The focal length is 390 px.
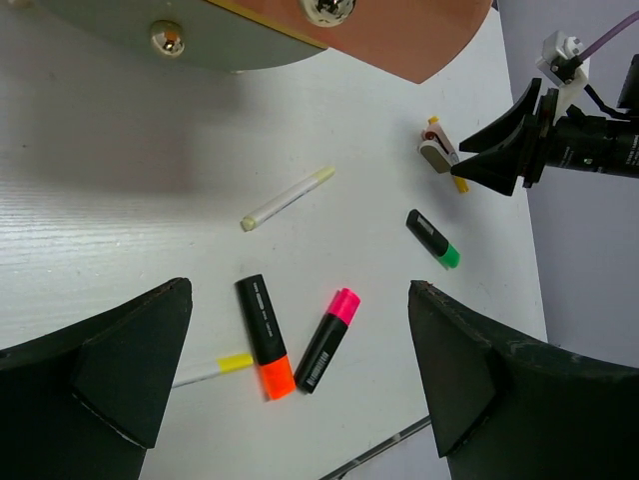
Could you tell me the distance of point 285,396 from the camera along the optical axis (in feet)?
1.150

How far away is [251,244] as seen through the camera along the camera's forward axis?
345 mm

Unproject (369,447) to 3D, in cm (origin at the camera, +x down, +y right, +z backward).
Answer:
(21.5, 6.1, -41.2)

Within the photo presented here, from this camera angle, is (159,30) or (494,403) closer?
(494,403)

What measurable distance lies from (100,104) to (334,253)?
24.4cm

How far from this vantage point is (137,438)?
0.106 meters

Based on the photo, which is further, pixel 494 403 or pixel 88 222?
pixel 88 222

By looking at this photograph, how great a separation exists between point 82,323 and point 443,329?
94 millimetres

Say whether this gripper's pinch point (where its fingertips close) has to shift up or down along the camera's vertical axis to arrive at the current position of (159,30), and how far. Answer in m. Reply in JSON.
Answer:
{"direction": "up", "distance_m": 0.148}

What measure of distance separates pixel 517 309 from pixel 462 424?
0.667 m

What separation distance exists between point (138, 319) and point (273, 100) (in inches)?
12.39

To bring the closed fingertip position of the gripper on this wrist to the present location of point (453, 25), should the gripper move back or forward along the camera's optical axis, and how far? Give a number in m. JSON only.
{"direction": "forward", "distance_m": 0.028}

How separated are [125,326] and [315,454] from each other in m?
0.323

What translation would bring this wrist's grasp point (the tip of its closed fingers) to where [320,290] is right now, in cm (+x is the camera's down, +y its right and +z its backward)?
(3.0, 1.4, -24.1)

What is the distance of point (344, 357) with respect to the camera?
402 mm

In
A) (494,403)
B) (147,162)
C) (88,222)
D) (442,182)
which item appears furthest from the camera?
(442,182)

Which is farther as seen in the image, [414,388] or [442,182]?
[442,182]

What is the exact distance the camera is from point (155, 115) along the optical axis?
302 mm

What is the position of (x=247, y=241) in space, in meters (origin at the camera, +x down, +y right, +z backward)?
(-0.002, -0.056, -0.343)

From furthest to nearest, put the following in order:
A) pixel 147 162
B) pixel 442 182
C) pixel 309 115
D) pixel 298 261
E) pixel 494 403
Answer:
pixel 442 182 > pixel 309 115 > pixel 298 261 > pixel 147 162 > pixel 494 403

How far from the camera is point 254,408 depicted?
32.9 centimetres

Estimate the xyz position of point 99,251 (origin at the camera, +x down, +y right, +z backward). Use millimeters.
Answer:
(5, -145, -266)

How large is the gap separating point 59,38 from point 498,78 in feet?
2.383

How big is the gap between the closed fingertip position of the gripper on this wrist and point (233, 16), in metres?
0.181

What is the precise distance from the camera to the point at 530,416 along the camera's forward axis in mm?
65

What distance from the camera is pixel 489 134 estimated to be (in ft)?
1.624

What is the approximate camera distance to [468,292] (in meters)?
0.574
